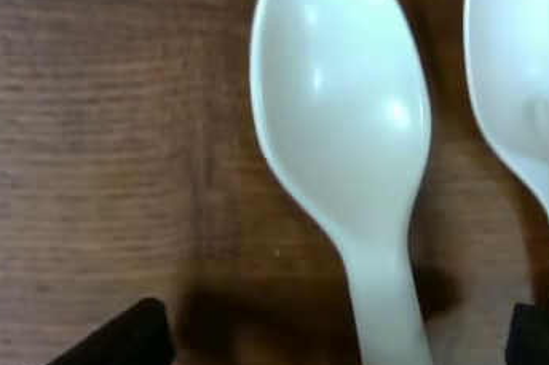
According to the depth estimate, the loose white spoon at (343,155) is 9.4cm from the camera.
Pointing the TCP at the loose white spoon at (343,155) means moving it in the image up.
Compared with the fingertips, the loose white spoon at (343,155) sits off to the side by 0.1cm right.
